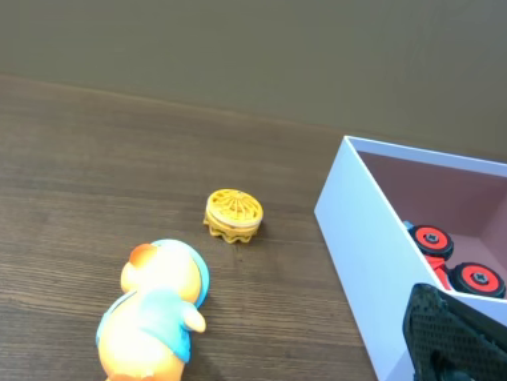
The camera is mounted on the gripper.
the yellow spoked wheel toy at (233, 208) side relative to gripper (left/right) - right
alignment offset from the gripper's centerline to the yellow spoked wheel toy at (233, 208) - right by 1.2 in, down by 5.6 in
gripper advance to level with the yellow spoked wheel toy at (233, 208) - 10.0 in
